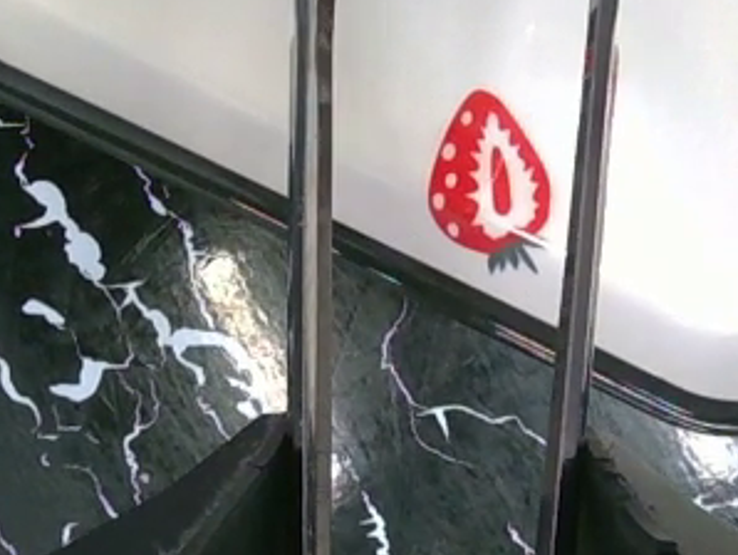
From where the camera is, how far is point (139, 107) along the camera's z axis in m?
0.234

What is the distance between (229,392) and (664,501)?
168mm

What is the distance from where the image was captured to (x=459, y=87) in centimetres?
23.5

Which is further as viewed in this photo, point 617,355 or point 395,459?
point 395,459

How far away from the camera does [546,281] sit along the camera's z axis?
24.0cm

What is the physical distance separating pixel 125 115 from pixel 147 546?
0.156 meters

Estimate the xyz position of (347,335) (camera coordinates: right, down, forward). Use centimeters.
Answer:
(-0.5, 1.5, 25.4)

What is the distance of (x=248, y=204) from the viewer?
234 mm

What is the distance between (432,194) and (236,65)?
0.184 ft

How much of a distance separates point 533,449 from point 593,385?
0.024 meters

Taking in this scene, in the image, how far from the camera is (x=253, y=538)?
11.3 centimetres

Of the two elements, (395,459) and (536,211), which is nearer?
(536,211)

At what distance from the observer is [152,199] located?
0.250 metres

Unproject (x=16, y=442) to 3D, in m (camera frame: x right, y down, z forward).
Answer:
(-0.094, 0.045, 0.265)

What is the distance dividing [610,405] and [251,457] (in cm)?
15.0

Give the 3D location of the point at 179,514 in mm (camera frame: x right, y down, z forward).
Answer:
(-20, 25, 104)

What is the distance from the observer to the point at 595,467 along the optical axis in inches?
4.98

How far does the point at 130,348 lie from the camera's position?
258 mm

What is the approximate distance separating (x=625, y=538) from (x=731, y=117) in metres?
0.157

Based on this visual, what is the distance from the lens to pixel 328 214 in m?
0.238
